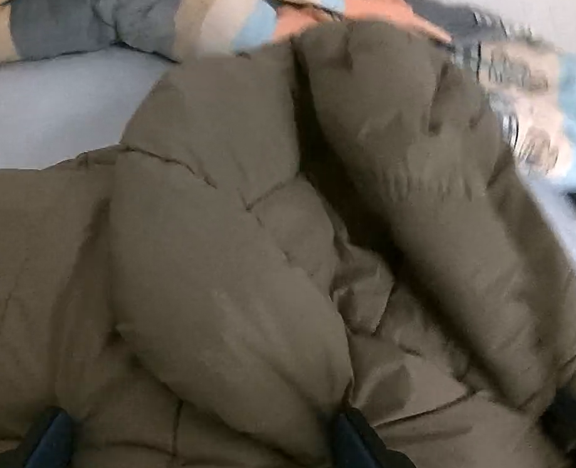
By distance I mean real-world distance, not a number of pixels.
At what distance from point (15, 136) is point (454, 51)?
0.558 metres

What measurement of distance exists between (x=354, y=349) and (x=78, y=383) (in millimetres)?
87

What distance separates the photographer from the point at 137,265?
10.1 centimetres

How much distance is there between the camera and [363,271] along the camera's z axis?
13.6 cm

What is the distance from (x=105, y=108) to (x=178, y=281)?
0.875 ft

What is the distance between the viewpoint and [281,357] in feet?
0.331

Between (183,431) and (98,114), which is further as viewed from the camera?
(98,114)

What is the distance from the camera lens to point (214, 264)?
10.4cm

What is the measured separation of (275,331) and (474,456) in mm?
84

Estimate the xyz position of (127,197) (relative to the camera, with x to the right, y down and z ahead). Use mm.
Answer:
(-49, -13, 112)

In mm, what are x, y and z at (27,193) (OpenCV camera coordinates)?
(-103, -21, 131)

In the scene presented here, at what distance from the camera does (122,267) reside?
0.337 feet

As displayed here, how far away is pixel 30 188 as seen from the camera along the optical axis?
13.4 cm

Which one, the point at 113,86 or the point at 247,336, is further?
the point at 113,86

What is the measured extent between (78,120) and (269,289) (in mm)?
261

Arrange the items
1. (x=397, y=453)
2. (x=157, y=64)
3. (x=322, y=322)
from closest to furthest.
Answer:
(x=397, y=453), (x=322, y=322), (x=157, y=64)

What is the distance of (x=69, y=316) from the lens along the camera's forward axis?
0.105 m

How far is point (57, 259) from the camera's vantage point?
11.5 centimetres

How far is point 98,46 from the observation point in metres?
0.369

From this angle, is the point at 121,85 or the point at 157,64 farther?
the point at 157,64

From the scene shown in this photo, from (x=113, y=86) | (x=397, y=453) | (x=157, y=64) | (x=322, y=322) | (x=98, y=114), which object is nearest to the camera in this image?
(x=397, y=453)

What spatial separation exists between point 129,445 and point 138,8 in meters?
0.396

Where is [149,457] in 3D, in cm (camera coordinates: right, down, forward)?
(-3.5, 5.9, 8.6)
